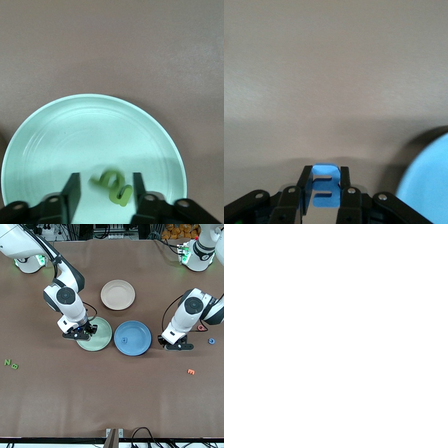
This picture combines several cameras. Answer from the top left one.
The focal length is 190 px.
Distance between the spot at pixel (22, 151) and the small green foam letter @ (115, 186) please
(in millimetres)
approx. 113 mm
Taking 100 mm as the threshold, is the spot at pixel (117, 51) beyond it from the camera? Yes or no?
yes
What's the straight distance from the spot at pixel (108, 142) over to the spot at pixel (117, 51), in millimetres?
approx. 105 mm
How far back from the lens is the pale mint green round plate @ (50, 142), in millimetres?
approx. 220 mm
